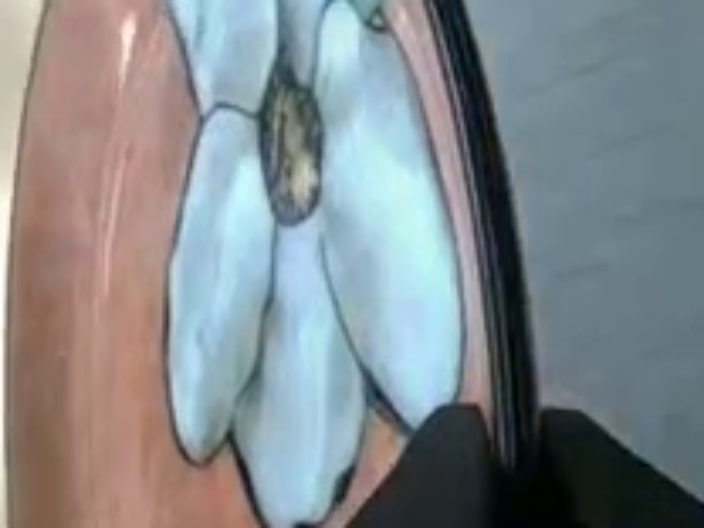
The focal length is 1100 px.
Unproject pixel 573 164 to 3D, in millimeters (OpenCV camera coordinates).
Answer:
(57, -25, 278)

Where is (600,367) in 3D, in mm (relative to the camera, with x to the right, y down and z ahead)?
(59, 25, 258)

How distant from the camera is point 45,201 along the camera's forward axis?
221 mm

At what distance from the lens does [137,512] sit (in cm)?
19.1

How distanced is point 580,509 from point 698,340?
0.566ft

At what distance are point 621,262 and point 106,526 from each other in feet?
0.44

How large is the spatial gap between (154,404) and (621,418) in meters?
0.11

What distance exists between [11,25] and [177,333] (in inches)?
13.97

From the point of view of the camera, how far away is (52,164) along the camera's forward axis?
0.721 ft

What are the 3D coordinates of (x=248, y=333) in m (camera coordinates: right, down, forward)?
(-0.016, 0.011, 0.169)

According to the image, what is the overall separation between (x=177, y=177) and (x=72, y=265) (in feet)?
0.12

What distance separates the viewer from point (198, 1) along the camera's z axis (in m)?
0.18

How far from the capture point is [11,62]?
0.49 m

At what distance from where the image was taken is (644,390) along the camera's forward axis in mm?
248

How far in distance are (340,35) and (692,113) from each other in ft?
0.45

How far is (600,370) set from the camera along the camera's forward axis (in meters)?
0.26

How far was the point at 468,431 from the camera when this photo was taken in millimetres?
98

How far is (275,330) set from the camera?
0.16 m
